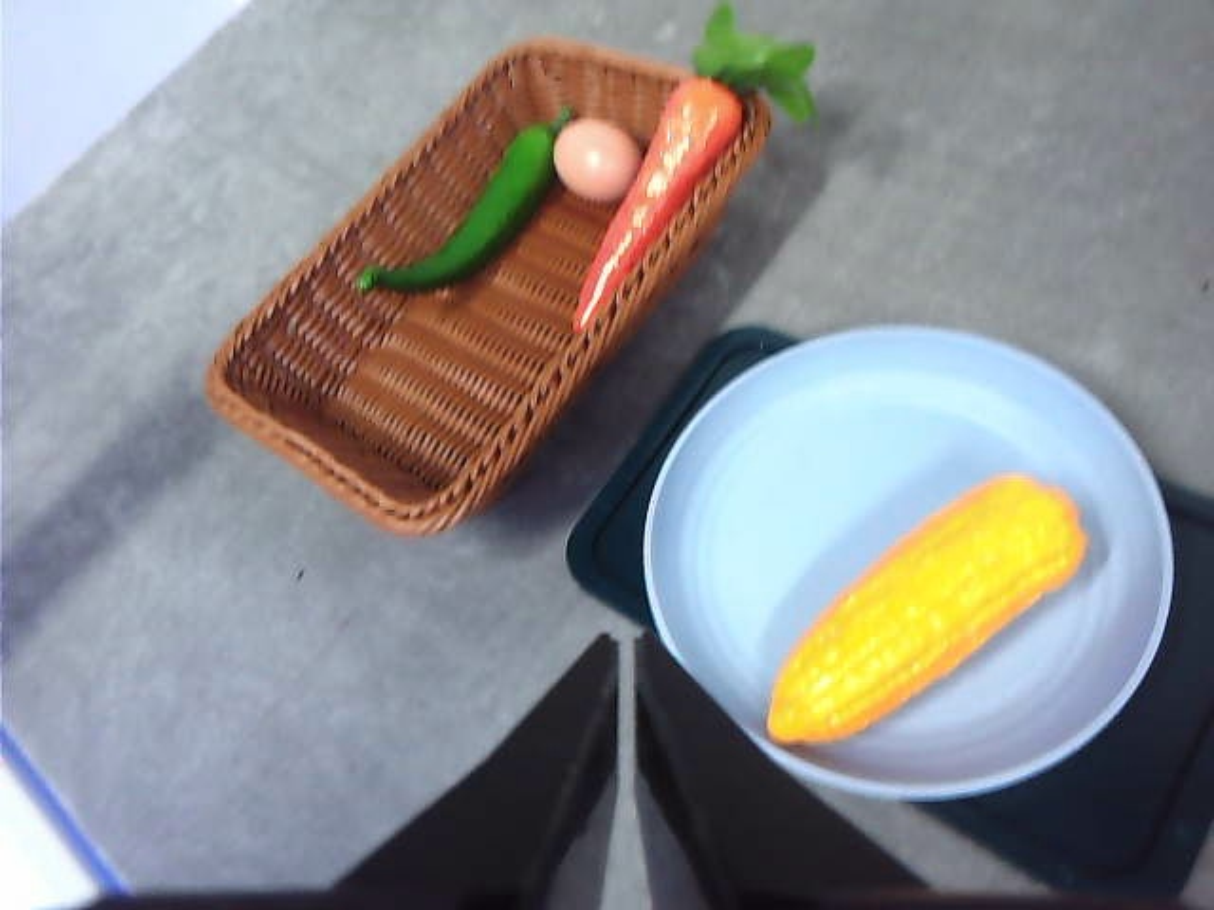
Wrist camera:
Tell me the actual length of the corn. I'd put the corn at 5 inches.
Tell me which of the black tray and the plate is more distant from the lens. The plate, it's more distant.
